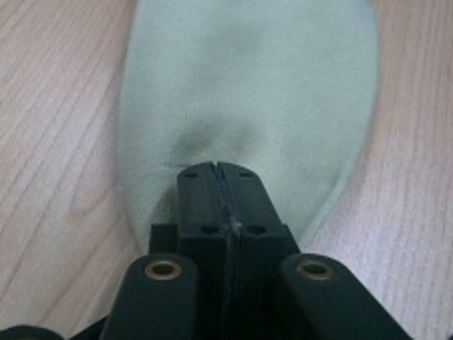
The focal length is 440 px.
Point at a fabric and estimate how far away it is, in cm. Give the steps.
Position in the image: (252, 73)
Endpoints: (121, 95), (373, 95)
Apparent size = 373 - 121 = 252 px
Real size: about 7.2 cm
Distance = focal length * real size / apparent size = 440 * 7.2 / 252 = 12.6 cm
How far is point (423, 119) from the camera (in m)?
0.135
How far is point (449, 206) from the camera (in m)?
0.121
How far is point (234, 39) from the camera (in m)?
0.125
